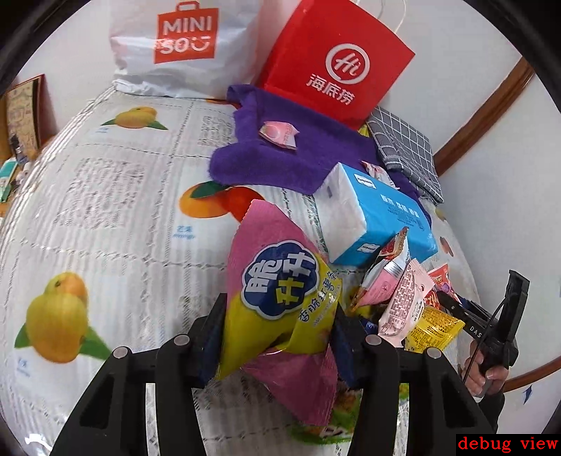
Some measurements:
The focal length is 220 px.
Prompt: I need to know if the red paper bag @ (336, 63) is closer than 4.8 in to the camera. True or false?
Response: False.

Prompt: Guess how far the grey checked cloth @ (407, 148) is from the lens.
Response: Estimated at 19.0 in.

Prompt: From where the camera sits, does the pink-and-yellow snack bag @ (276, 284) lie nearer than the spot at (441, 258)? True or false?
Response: True.

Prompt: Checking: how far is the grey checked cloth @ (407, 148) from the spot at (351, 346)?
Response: I'd say 24.2 in.

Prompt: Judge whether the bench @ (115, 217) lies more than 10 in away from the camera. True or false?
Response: False.

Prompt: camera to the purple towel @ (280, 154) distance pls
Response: Looks like 7.8 in.

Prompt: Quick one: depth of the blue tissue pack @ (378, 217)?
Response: That's 6.9 in.

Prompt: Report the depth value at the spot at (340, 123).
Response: Roughly 14.5 in.

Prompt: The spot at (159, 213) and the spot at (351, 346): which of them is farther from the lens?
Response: I'd go with the spot at (159, 213).

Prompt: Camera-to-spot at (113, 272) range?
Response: I'd say 4.5 in.

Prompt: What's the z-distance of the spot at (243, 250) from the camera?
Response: 4.3 in from the camera.

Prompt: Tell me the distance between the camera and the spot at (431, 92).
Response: Somewhere near 15.1 in.

